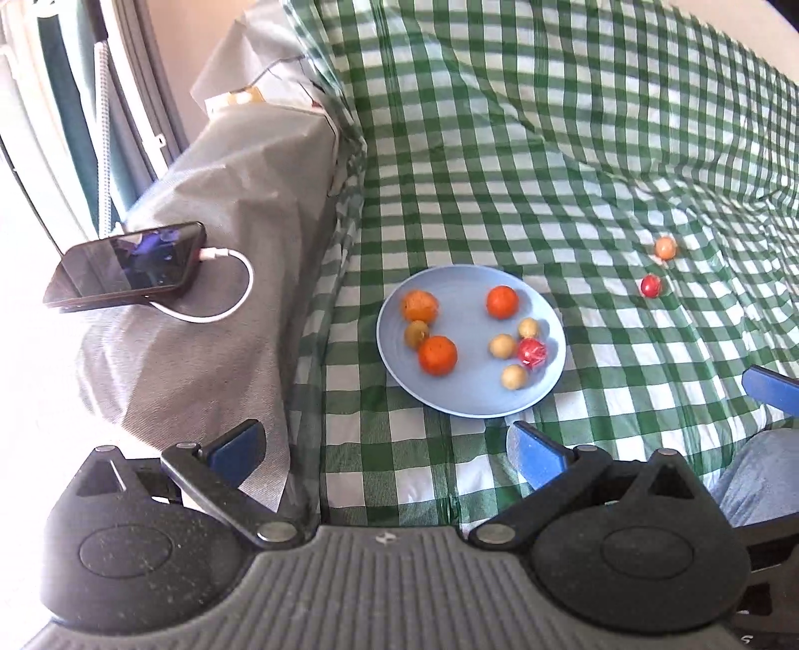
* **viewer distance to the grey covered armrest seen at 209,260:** 25.7 cm.
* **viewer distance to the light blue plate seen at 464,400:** 34.5 cm.
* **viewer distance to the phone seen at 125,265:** 24.0 cm.
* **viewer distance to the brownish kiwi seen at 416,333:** 37.3 cm.
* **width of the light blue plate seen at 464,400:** 19.9 cm.
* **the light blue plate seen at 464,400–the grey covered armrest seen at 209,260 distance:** 25.6 cm.
